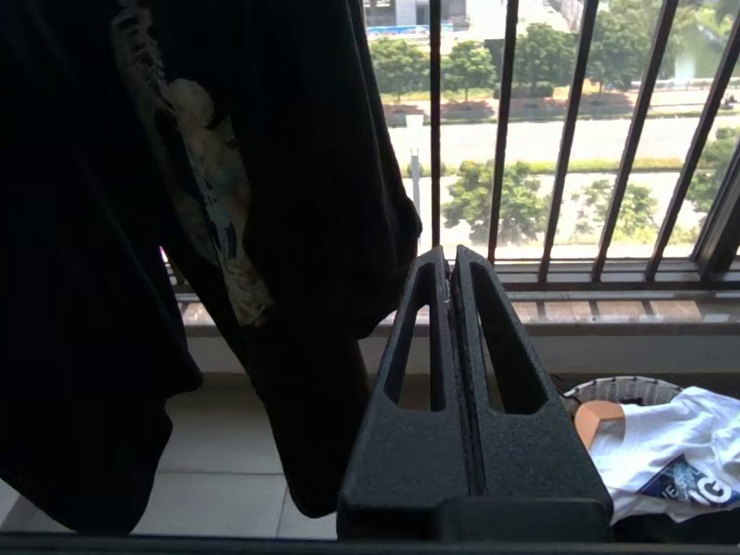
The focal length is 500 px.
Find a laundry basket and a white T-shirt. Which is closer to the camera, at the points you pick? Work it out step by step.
Laundry basket: pixel (628, 390), depth: about 102.9 cm
White T-shirt: pixel (683, 463), depth: about 85.8 cm
Comparison: 85.8 < 102.9
Closer to the camera: white T-shirt
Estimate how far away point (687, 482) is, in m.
0.828
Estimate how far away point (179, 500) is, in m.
1.287
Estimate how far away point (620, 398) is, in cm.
102.9
